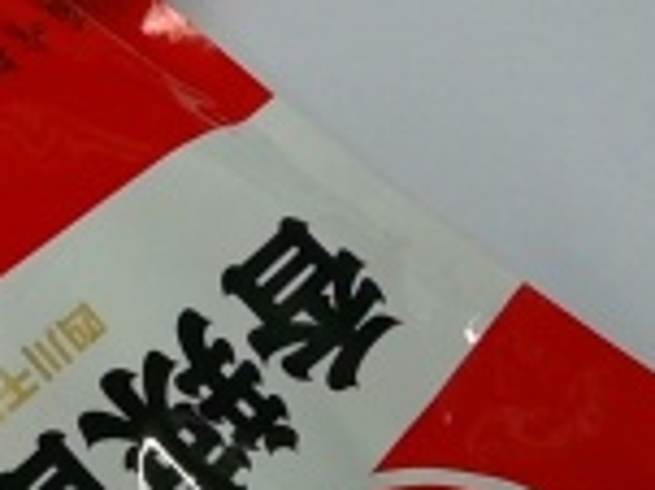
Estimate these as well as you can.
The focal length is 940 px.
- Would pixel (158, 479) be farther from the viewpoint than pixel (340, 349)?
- No
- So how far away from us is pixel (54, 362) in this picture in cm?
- It's roughly 13.0 centimeters from the lens.
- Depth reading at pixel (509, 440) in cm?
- Roughly 15.2 centimeters from the viewpoint.
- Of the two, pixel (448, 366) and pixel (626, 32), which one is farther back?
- I think pixel (626, 32).
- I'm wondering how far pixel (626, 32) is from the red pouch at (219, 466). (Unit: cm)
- About 14.9 centimeters apart.
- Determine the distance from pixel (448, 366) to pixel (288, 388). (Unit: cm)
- 2.9 centimeters or so.
